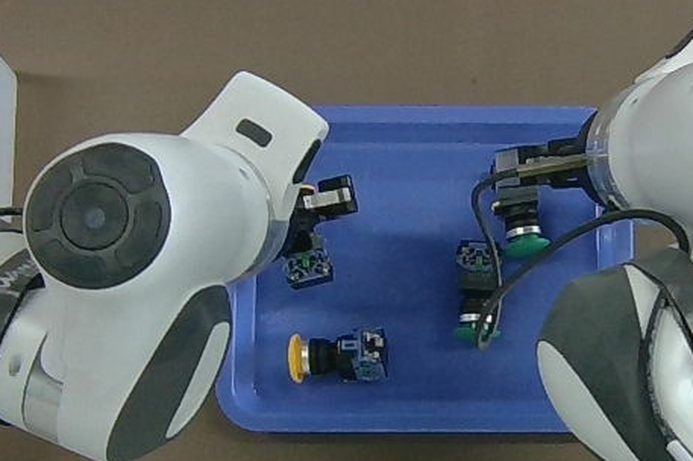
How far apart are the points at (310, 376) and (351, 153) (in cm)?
19.4
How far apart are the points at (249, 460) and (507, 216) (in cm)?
29.3
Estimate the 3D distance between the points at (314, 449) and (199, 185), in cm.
38.7
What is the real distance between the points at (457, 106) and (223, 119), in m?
0.294
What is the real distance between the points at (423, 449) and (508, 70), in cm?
33.3
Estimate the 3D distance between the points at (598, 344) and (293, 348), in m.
0.396
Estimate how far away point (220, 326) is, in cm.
56.7
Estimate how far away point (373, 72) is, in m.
0.899
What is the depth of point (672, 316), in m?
0.505
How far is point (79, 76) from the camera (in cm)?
89.5
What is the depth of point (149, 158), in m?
0.499
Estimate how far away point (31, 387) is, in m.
0.531
